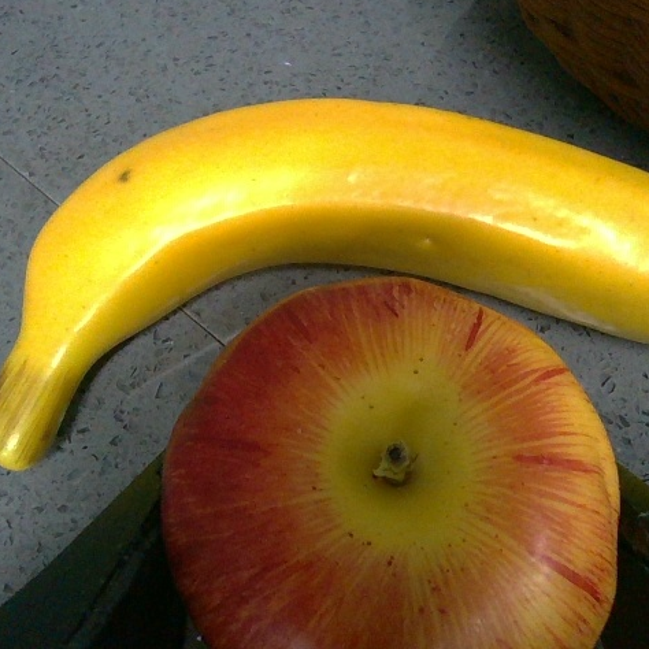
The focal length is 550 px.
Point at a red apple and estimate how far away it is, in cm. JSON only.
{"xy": [392, 478], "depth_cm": 7.2}
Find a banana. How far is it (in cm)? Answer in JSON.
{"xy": [526, 218], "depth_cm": 12.1}
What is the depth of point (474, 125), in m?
0.13
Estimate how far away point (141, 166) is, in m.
0.13
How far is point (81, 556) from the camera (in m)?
0.06
